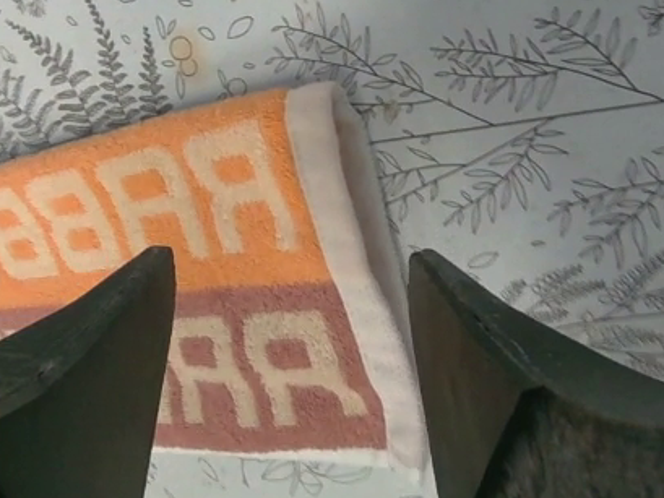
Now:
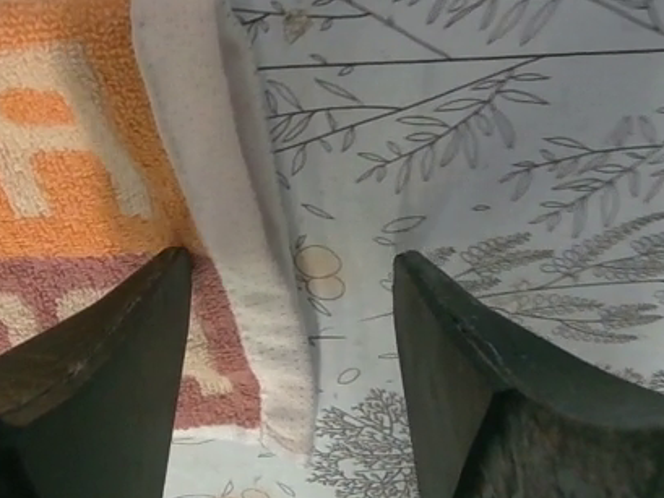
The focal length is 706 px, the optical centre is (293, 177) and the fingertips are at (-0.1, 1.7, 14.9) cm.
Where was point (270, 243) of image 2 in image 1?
[371, 264]
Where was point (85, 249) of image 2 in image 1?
[261, 278]
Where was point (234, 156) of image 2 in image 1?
[341, 190]
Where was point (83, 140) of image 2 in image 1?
[259, 192]
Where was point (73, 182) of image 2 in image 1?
[254, 225]
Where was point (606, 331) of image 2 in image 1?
out of view
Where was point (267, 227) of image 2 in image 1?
[368, 250]
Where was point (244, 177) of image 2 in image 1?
[349, 206]
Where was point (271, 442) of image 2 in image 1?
[395, 461]
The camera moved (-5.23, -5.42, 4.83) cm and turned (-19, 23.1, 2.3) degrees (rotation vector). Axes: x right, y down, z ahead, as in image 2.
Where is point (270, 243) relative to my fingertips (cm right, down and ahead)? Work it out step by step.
Same point in image 1: (371, 264)
Lens distortion: small
Corrected for the turn = (371, 264) rotated by (19, -23.1, -2.3) degrees = (75, 25)
Shift in y = 25 - 243 = -218 px
Pixels from centre = 25 - 177 = -152 px
Depth = (focal length * move down - pixels from centre * move ahead) / shift = (706 * (-5.42) - (-152) * 4.83) / (-218) = (-3826.52 - (-734.16)) / (-218) = -3092.36 / (-218) = 14.2 cm
Right of the camera = (x - centre x) * depth / focal length = (270 - 293) * 14.2 / 706 = -0.5 cm
Down from the camera = (y - centre y) * depth / focal length = (243 - 177) * 14.2 / 706 = 1.3 cm
Offset = (right, down, depth) - fingertips = (-0.5, 1.3, 14.2) - (-0.1, 1.7, 14.9) = (-0.4, -0.4, -0.7) cm
Between the fingers? yes
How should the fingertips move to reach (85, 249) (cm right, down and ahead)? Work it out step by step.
Same point in image 1: (261, 278)
Lens distortion: small
Corrected for the turn = (261, 278) rotated by (19, -23.1, -2.3) degrees = (-51, 44)
Shift in y = 44 - 249 = -205 px
Pixels from centre = 44 - 177 = -133 px
Depth = (focal length * move down - pixels from centre * move ahead) / shift = (706 * (-5.42) - (-133) * 4.83) / (-205) = (-3826.52 - (-642.39)) / (-205) = -3184.13 / (-205) = 15.5 cm
Right of the camera = (x - centre x) * depth / focal length = (85 - 293) * 15.5 / 706 = -4.6 cm
Down from the camera = (y - centre y) * depth / focal length = (249 - 177) * 15.5 / 706 = 1.6 cm
Offset = (right, down, depth) - fingertips = (-4.6, 1.6, 15.5) - (-0.1, 1.7, 14.9) = (-4.5, -0.1, 0.6) cm
Between the fingers? maybe
